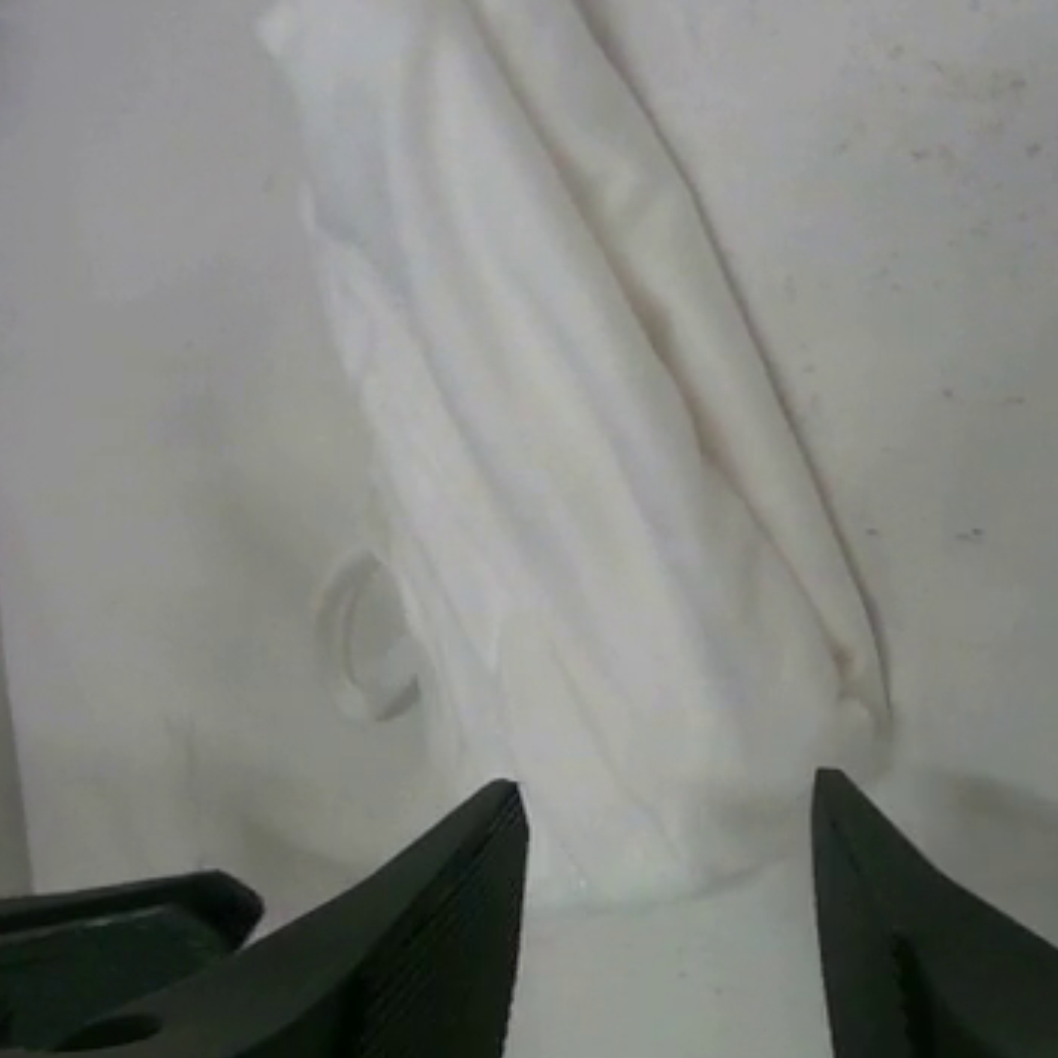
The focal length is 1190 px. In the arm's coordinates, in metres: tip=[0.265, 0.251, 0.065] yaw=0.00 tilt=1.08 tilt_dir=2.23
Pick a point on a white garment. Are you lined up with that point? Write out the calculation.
White garment: at (635, 614)
Going straight down, the gripper lands at: (908, 749)
Gap right in the image ≈ -0.040 m
Gap up in the image ≈ 0.020 m
Image right, in the arm's axes = (cos(yaw), sin(yaw)) = (cos(0.00), sin(0.00)) = (1.000, 0.000)
Image up, in the arm's axes = (-sin(yaw), cos(yaw)) = (0.000, 1.000)
Move = gap right * image right + gap up * image up = -0.040 * (1.000, 0.000) + 0.020 * (0.000, 1.000) = (-0.040, 0.020) m
Goal = tip + move = (0.265, 0.251) + (-0.040, 0.020) = (0.225, 0.271) m
Distance to move = sqrt((-0.040)^2 + 0.020^2) = 0.045 m
Lined up (within 0.02 m)? 0.045 >= 0.02, so no
